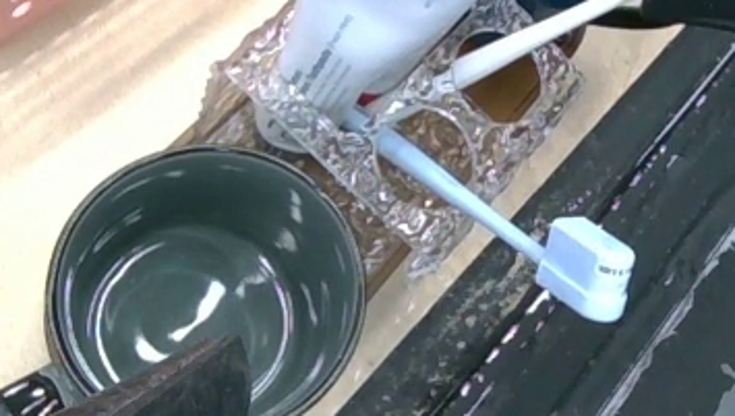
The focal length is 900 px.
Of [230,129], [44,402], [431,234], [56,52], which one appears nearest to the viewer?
[44,402]

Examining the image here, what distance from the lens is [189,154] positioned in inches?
11.29

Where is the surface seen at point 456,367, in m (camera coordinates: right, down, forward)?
(0.042, 0.074, 0.414)

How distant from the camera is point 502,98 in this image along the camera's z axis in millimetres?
330

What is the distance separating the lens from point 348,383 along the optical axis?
15.80 inches

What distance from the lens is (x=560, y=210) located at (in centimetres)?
44.8

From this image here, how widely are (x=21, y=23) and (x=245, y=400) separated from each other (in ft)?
0.923

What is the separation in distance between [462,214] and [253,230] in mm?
75

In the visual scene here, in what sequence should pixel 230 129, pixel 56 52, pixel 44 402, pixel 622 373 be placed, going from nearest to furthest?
pixel 44 402
pixel 230 129
pixel 56 52
pixel 622 373

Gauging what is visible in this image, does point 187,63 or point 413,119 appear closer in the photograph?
point 413,119

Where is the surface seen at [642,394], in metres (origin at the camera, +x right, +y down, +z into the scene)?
(0.136, 0.093, 0.426)

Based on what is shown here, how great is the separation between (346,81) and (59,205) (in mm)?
156

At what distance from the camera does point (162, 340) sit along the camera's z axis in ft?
1.135

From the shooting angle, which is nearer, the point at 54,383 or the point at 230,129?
the point at 54,383

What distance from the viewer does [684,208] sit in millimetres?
461

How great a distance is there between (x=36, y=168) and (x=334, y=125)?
0.473ft

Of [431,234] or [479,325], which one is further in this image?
[479,325]

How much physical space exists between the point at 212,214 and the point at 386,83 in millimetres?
81

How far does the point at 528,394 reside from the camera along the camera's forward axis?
1.360 ft

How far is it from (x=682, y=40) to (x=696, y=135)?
0.195ft

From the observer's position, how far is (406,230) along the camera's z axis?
1.009 feet

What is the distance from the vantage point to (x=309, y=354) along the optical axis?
0.319 meters

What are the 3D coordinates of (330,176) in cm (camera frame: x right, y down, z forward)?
(-1.1, -1.1, 31.7)
